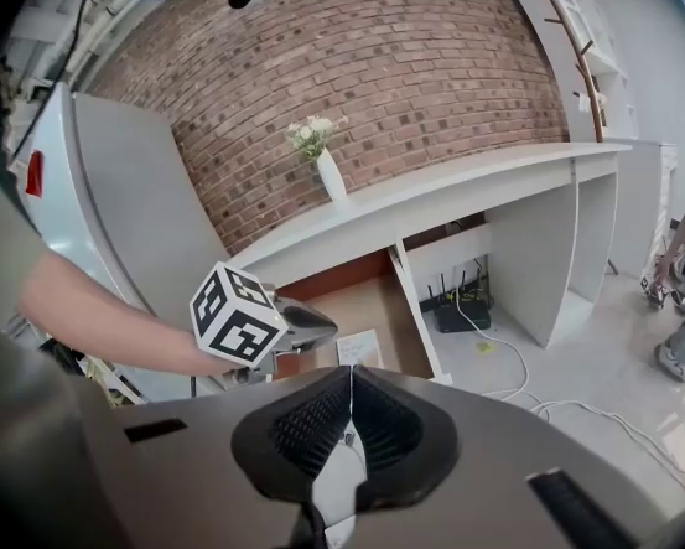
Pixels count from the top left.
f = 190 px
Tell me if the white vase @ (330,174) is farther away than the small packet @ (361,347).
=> Yes.
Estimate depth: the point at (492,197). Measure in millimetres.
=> Its depth is about 298 millimetres.
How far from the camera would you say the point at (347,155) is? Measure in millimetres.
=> 723 millimetres, roughly.
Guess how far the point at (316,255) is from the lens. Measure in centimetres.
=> I'd estimate 33.8 centimetres.
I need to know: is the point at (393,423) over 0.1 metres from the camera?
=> No.
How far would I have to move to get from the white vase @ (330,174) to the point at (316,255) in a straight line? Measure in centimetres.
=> Best guess: 47.5 centimetres.
